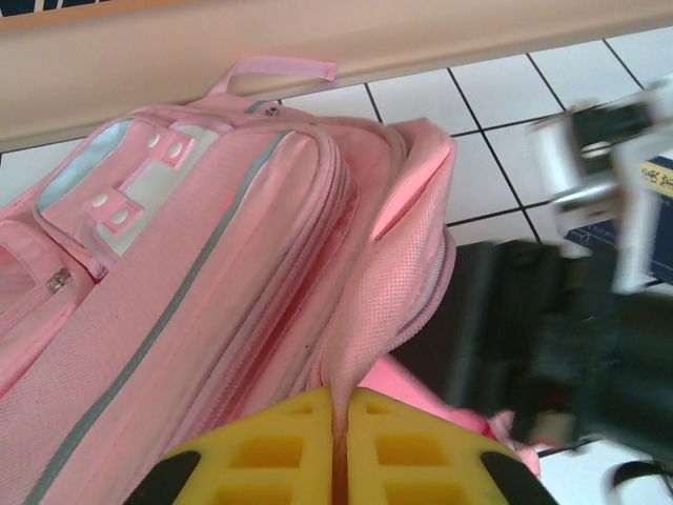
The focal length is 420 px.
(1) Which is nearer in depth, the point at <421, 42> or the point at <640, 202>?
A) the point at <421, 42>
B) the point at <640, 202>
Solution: B
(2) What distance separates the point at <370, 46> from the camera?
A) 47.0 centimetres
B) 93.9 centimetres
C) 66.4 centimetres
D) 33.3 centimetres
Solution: A
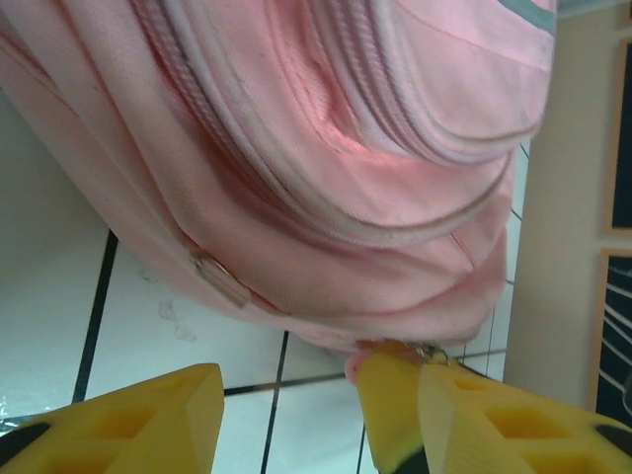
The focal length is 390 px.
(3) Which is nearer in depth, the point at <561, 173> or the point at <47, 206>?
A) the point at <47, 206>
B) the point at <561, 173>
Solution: A
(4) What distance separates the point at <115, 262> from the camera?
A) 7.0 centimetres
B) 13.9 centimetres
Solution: B
